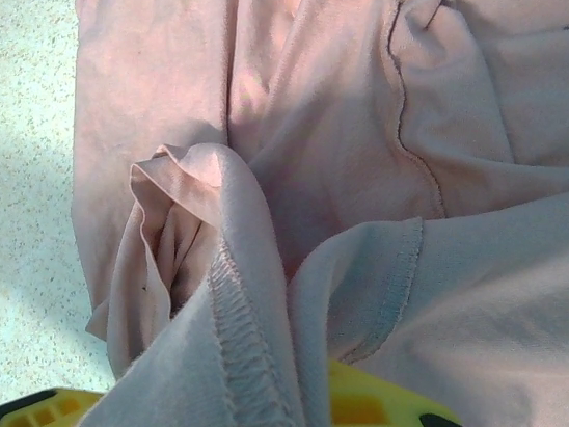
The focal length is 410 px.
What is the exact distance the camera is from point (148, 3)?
280 mm

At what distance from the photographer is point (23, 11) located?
401 mm

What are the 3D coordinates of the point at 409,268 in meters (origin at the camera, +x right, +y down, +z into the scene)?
(0.050, 0.022, 0.163)

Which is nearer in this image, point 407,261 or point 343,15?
point 407,261

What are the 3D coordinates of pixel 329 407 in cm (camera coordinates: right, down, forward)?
(0.8, 3.3, 6.8)

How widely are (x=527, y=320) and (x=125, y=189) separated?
0.240 meters

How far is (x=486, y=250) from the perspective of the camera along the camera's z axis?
15.6 centimetres

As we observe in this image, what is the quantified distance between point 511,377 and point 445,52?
14.6cm

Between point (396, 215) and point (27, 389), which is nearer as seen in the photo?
point (396, 215)

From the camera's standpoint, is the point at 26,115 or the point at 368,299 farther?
the point at 26,115

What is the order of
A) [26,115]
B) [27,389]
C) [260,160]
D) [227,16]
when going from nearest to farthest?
[260,160], [227,16], [27,389], [26,115]

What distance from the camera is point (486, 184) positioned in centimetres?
17.7

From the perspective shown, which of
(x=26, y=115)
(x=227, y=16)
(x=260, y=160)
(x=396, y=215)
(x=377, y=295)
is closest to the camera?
(x=377, y=295)

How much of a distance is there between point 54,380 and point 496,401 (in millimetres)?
318

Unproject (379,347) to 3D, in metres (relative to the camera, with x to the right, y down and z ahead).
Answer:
(0.039, 0.055, 0.165)

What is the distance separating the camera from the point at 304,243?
0.673 ft

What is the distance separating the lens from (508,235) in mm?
155

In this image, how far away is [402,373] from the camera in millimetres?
168

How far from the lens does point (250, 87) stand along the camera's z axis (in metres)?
0.233

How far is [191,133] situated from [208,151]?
0.055 meters

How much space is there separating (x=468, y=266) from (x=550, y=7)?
0.393ft

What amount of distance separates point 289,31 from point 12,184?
31.0 cm

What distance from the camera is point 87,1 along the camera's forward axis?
0.318 metres
